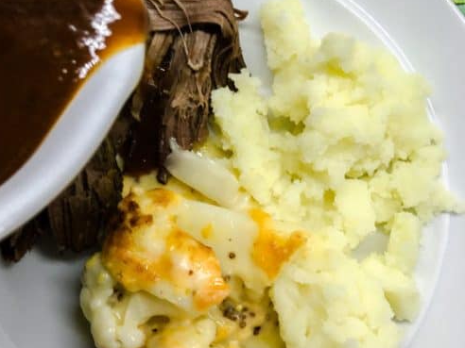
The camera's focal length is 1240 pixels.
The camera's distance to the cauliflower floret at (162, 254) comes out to 52.6 cm.
